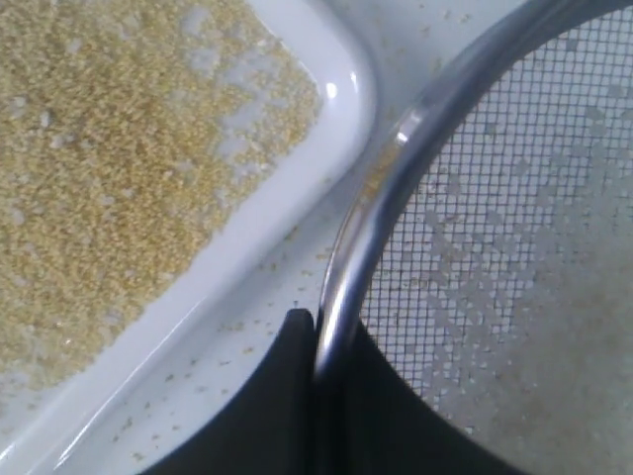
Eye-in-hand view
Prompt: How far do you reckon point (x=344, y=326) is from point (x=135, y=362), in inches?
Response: Around 4.4 inches, point to point.

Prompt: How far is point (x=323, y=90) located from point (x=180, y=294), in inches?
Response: My estimate is 3.5 inches.

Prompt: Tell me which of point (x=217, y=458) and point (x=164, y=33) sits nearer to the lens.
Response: Point (x=217, y=458) is nearer the lens.

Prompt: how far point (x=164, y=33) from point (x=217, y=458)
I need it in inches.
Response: Approximately 5.5 inches.

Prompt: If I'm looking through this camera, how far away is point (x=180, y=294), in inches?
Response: It's roughly 6.7 inches from the lens.

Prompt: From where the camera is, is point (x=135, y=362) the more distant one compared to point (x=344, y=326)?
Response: Yes.

